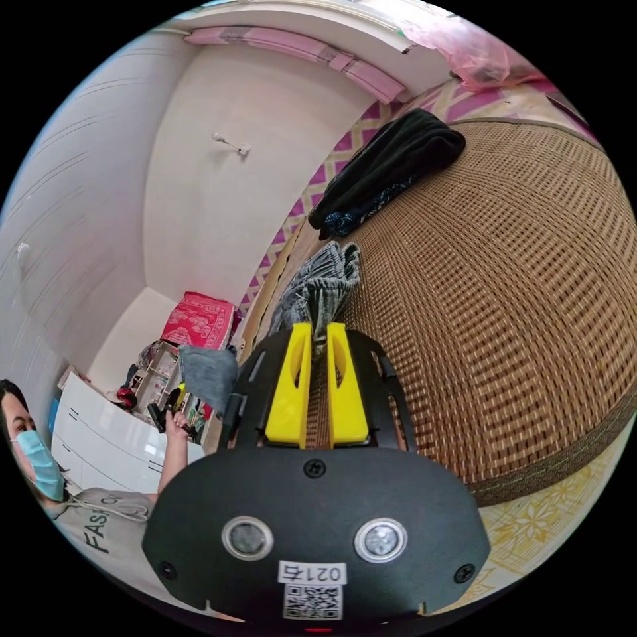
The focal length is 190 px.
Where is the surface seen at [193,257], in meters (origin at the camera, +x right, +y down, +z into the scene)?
(-1.984, -1.030, 2.441)

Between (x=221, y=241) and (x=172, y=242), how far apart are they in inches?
35.88

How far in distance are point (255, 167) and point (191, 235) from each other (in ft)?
4.521

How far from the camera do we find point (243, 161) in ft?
4.843

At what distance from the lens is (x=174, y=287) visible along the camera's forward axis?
291.6 cm

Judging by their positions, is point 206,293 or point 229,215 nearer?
point 229,215

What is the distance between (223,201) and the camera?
182.4cm

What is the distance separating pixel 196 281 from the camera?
2821mm

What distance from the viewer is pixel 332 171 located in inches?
60.78

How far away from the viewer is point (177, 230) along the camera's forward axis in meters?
2.070

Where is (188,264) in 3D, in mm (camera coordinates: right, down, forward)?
(-2150, -959, 2545)

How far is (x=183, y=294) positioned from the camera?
3.058 meters

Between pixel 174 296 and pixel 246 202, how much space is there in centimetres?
256.7

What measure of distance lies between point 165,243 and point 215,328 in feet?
5.387

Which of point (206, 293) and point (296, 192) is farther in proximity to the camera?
point (206, 293)

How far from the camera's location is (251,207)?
1.910m

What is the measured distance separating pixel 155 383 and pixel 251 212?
3026 millimetres

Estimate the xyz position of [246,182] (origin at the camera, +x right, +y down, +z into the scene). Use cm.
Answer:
(-83.7, -156.7, 167.3)

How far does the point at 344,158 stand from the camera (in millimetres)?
1421

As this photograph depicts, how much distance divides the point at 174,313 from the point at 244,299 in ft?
4.303

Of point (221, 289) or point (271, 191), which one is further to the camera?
point (221, 289)
